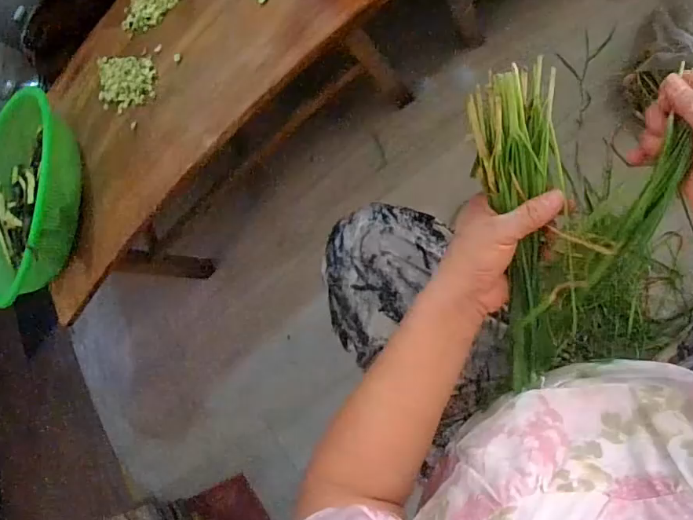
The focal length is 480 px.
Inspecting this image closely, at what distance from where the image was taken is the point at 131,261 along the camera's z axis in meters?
1.012

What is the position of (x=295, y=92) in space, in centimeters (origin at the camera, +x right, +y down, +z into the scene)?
(-9.0, -25.6, 73.3)

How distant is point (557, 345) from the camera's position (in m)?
0.752

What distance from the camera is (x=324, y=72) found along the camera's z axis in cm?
70.5

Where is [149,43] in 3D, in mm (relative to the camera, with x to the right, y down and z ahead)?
(-397, -371, 789)

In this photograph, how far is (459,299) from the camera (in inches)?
13.75

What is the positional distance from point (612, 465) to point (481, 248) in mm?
182

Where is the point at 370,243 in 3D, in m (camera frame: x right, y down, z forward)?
(0.024, -0.017, 0.479)

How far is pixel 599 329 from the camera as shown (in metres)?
0.741

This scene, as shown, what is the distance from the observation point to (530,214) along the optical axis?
0.336 m

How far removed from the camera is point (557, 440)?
0.287m

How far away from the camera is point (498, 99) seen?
31.6 centimetres

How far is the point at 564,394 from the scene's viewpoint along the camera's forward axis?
332 mm

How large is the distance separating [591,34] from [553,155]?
2.100 feet
